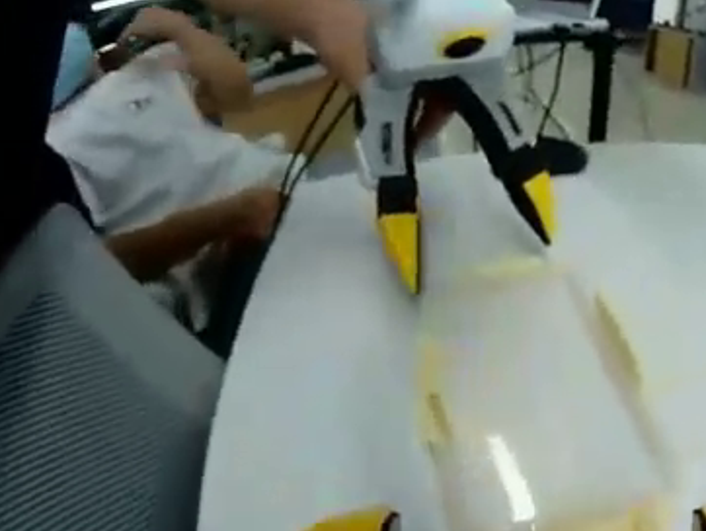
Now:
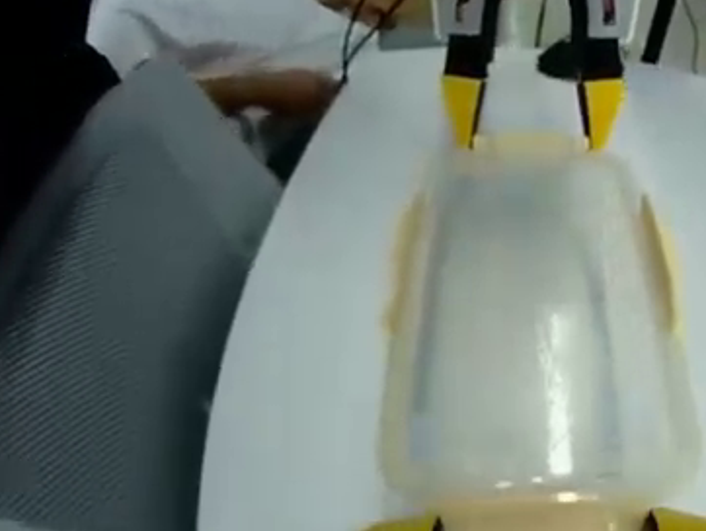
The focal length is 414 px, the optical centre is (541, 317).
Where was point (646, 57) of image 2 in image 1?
[594, 137]
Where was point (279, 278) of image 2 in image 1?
[238, 494]
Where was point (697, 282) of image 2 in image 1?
out of view
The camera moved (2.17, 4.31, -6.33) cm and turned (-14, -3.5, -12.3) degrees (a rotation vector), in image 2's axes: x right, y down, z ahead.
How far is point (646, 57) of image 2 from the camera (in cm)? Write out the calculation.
In image 1: (594, 137)
Lens distortion: too large to triangulate
Estimated depth: about 69.1 cm
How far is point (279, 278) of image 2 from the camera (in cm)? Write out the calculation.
In image 1: (238, 494)
Lens distortion: too large to triangulate
Estimated depth: about 24.6 cm
